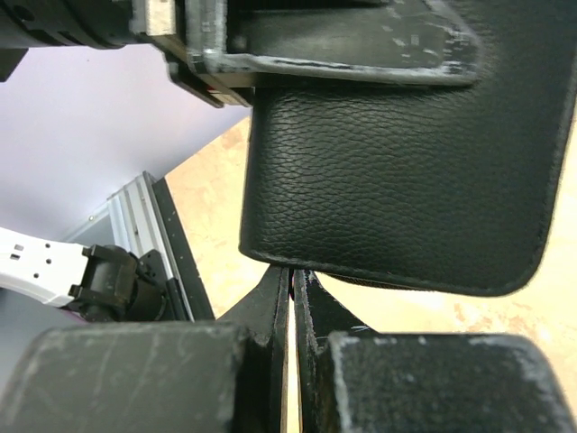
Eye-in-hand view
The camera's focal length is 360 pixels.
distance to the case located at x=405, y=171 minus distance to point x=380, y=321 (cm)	-29.4
